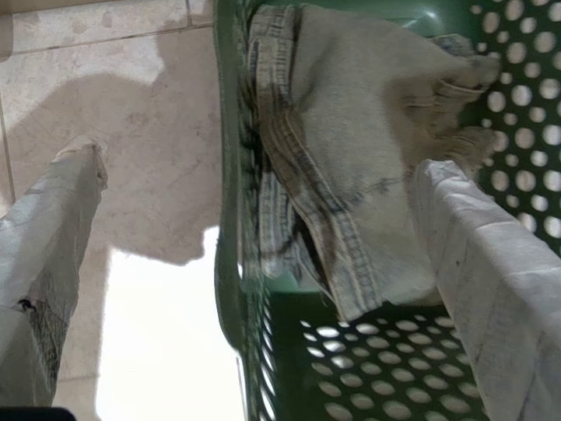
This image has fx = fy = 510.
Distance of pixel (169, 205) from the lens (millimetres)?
About 522 mm
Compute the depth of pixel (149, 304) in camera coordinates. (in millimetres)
About 524 mm
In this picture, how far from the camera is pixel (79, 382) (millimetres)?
About 516 mm
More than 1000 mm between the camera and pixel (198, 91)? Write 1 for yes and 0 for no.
0
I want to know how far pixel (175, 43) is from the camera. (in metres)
About 0.513 m
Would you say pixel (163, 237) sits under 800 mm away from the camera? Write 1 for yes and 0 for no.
1
